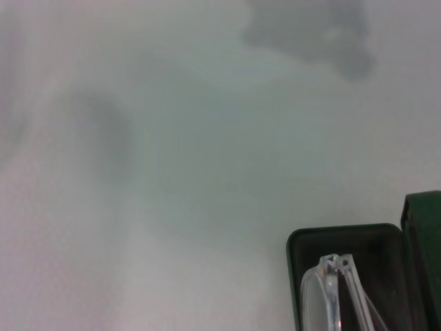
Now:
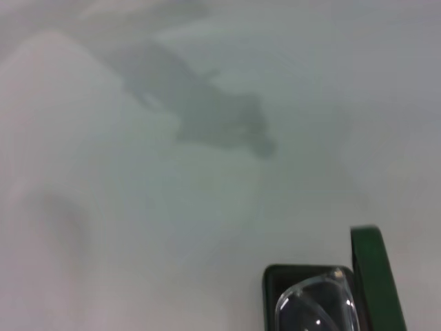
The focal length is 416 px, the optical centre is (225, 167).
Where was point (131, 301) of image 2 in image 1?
[168, 248]
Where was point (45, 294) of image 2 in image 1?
[75, 224]
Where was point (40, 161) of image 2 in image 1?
[79, 62]
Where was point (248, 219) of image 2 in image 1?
[319, 168]
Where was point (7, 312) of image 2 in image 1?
[32, 239]
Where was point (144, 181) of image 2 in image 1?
[197, 102]
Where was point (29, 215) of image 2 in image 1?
[63, 128]
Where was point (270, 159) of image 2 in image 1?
[360, 91]
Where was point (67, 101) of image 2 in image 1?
out of view
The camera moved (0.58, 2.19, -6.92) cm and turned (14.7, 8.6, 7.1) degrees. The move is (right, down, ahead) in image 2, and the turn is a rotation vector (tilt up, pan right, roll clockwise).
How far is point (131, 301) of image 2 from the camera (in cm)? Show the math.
In image 1: (168, 248)
Lens distortion: small
Corrected for the turn = (168, 248) rotated by (-14.7, -8.6, -7.1) degrees = (113, 384)
Disparity in y = 384 - 301 = 83 px
Pixels from centre = 384 - 167 = 217 px
Depth = (focal length * move down - pixels from centre * move ahead) / disparity = (416 * 2.19 - 217 * (-6.92)) / 83 = (911.04 - (-1501.64)) / 83 = 2412.68 / 83 = 29.1 cm
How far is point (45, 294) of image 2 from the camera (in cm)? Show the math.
In image 1: (75, 224)
Lens distortion: small
Corrected for the turn = (75, 224) rotated by (-14.7, -8.6, -7.1) degrees = (1, 374)
Disparity in y = 374 - 294 = 80 px
Pixels from centre = 374 - 167 = 207 px
Depth = (focal length * move down - pixels from centre * move ahead) / disparity = (416 * 2.19 - 207 * (-6.92)) / 80 = (911.04 - (-1432.44)) / 80 = 2343.48 / 80 = 29.3 cm
